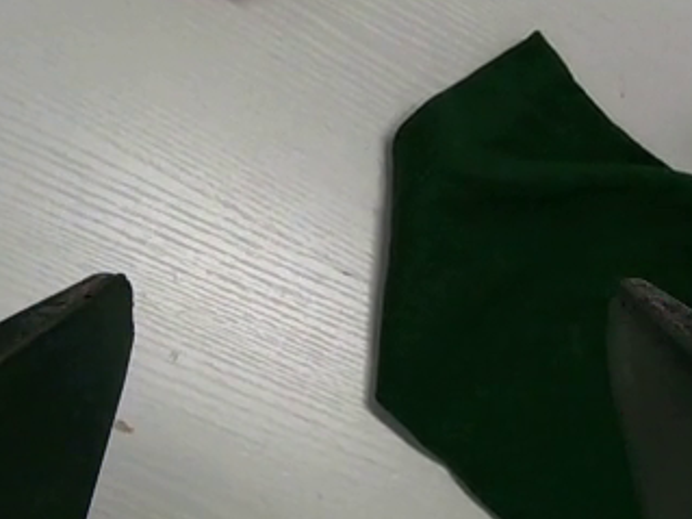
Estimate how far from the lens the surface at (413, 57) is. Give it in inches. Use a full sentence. From where the picture was taken, the surface at (413, 57) is about 14.5 inches away.
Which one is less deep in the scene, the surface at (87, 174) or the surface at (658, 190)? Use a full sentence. From the camera's viewpoint, the closer of the surface at (87, 174) and the surface at (658, 190) is the surface at (87, 174).
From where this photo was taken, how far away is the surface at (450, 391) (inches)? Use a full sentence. From the lens, the surface at (450, 391) is about 13.6 inches away.
